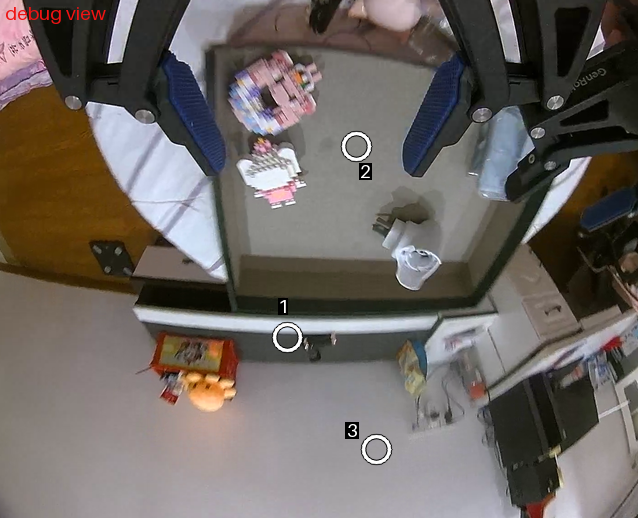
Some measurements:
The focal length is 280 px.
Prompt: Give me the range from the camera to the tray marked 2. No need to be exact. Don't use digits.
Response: Two hundred thirteen millimetres.

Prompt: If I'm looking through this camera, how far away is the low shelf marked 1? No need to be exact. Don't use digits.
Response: One thousand thirty-three millimetres.

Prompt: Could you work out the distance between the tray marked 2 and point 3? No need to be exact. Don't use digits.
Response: One thousand one hundred seventy-six millimetres.

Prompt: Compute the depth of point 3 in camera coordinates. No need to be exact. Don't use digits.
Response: Nine hundred fifty-four millimetres.

